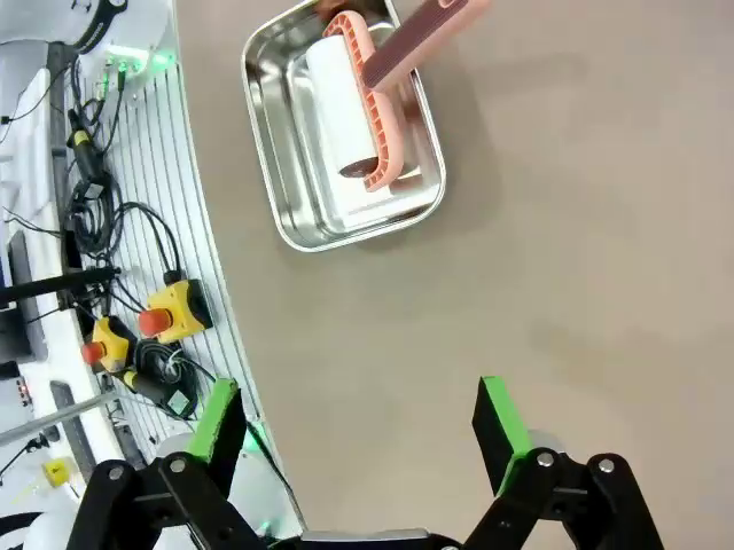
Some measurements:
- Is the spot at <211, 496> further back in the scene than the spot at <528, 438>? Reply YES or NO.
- NO.
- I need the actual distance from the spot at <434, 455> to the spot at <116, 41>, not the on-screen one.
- 72.4 cm.
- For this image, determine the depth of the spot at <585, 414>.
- 27.5 cm.
